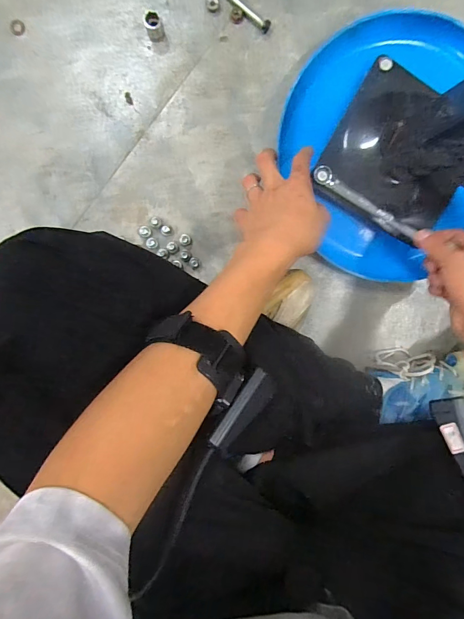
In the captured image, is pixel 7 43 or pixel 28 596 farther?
pixel 7 43

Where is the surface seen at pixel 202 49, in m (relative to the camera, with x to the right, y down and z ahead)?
(-0.034, -0.305, 0.416)

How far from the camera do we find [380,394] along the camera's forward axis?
1.308ft

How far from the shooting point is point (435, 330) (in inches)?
18.63

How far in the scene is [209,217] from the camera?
1.447ft

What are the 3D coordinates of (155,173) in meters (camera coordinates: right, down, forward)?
(-0.093, -0.165, 0.431)

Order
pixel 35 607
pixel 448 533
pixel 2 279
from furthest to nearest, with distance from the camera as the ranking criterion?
1. pixel 448 533
2. pixel 2 279
3. pixel 35 607

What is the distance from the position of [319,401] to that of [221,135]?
32.9 cm

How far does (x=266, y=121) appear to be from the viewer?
0.43 meters

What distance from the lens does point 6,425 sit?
24.2 centimetres

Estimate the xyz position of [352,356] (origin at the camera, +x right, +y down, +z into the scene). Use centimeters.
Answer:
(15.9, 6.2, 47.1)

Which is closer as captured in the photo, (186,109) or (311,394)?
(311,394)

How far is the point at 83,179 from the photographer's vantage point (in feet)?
1.39

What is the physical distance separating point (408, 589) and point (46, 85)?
65.3 cm

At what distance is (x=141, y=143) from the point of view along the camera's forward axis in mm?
426

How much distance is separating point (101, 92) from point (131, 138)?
0.06 meters

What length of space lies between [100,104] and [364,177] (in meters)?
0.32

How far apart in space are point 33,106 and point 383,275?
1.543 ft

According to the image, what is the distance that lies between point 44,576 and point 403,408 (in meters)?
0.37

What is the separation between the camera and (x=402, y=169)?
405 mm

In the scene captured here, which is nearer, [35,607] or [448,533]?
[35,607]

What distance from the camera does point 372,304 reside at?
467 millimetres

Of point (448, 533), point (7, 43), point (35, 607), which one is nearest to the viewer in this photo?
point (35, 607)
